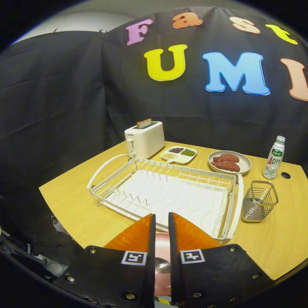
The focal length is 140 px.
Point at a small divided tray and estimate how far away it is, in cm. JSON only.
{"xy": [178, 155], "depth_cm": 69.3}
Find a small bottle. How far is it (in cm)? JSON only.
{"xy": [273, 156], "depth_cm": 40.6}
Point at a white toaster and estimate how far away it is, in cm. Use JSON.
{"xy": [144, 138], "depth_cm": 63.7}
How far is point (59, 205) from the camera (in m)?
0.394
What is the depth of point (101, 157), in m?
0.776
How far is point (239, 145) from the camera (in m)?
0.696
